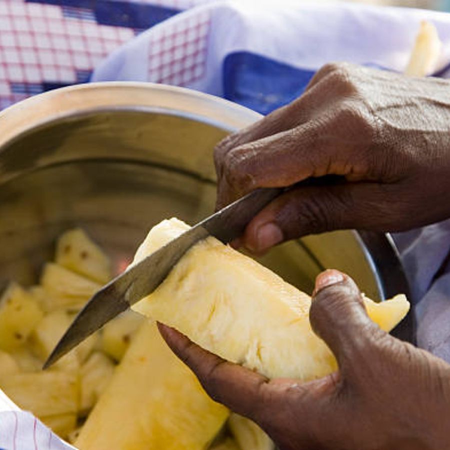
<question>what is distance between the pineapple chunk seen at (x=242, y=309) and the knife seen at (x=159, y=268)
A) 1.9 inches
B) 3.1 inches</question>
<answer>A) 1.9 inches</answer>
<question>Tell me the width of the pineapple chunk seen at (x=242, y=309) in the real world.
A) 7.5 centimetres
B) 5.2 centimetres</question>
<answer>B) 5.2 centimetres</answer>
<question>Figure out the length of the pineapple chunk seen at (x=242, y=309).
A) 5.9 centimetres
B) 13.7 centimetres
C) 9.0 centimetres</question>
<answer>B) 13.7 centimetres</answer>
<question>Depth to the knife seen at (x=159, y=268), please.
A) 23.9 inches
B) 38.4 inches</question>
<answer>A) 23.9 inches</answer>
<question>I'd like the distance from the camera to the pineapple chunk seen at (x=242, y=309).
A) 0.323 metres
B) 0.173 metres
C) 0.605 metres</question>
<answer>C) 0.605 metres</answer>
